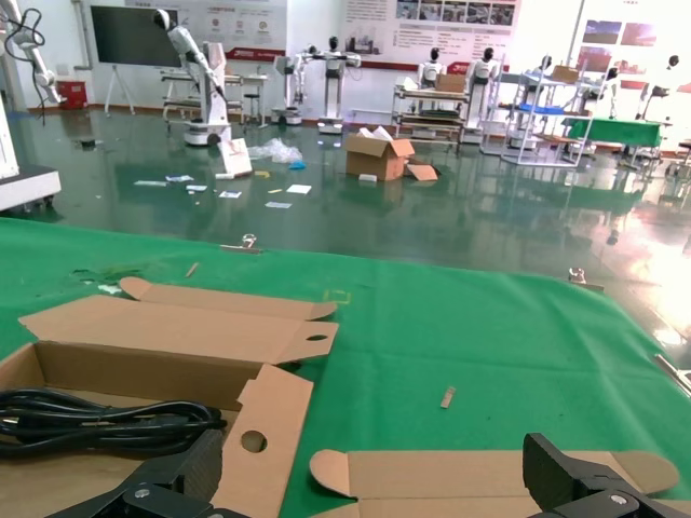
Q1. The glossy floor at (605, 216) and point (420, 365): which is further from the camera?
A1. The glossy floor at (605, 216).

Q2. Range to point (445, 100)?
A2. Around 4.71 m.

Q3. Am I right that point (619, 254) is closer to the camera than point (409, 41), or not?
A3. Yes.

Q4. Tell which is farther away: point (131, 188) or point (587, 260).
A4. Point (131, 188).

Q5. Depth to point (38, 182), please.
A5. Around 2.49 m.

